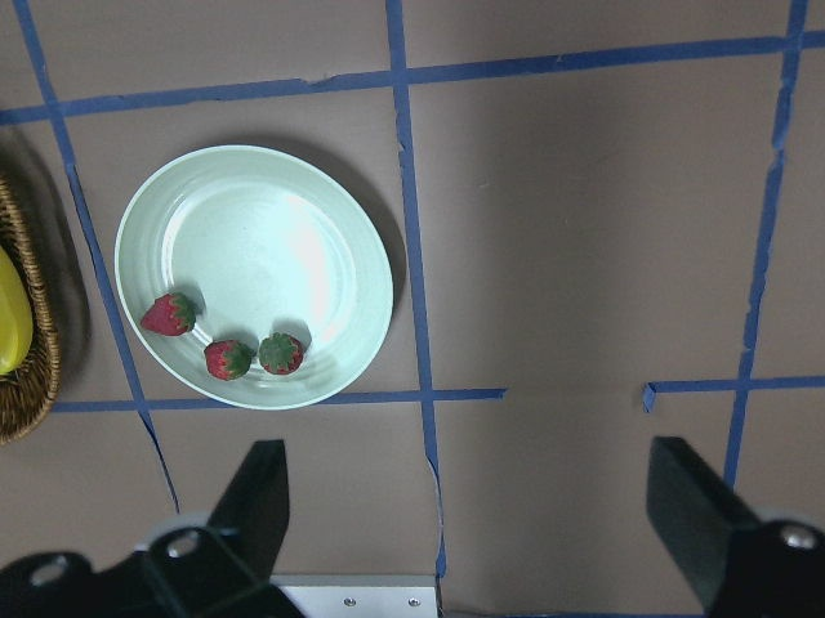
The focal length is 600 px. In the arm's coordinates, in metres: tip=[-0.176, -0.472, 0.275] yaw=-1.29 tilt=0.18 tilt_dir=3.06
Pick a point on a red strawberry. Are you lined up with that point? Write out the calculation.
Red strawberry: pixel (170, 318)
Where the gripper would land: (471, 218)
Error right in the picture: about -0.212 m
Error up in the picture: about -0.064 m
Picture right, in the arm's axes = (cos(yaw), sin(yaw)) = (cos(-1.29), sin(-1.29)) = (0.277, -0.961)
Picture up, in the arm's axes = (-sin(yaw), cos(yaw)) = (0.961, 0.277)
Move = error right * picture right + error up * picture up = -0.212 * (0.277, -0.961) + (-0.064) * (0.961, 0.277) = (-0.120, 0.186) m
New position = tip + move = (-0.176, -0.472) + (-0.120, 0.186) = (-0.296, -0.286) m
Length of the move = sqrt((-0.120)^2 + 0.186^2) = 0.221 m
Lined up (within 0.02 m)? 0.221 >= 0.02, so no
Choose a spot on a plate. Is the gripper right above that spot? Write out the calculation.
Plate: pixel (241, 228)
Where the gripper would land: (471, 218)
Error right in the picture: about -0.160 m
Error up in the picture: about -0.004 m
Picture right, in the arm's axes = (cos(yaw), sin(yaw)) = (cos(-1.29), sin(-1.29)) = (0.277, -0.961)
Picture up, in the arm's axes = (-sin(yaw), cos(yaw)) = (0.961, 0.277)
Move = error right * picture right + error up * picture up = -0.160 * (0.277, -0.961) + (-0.004) * (0.961, 0.277) = (-0.048, 0.153) m
New position = tip + move = (-0.176, -0.472) + (-0.048, 0.153) = (-0.224, -0.319) m
Length of the move = sqrt((-0.048)^2 + 0.153^2) = 0.160 m
Lined up (within 0.02 m)? 0.160 >= 0.02, so no
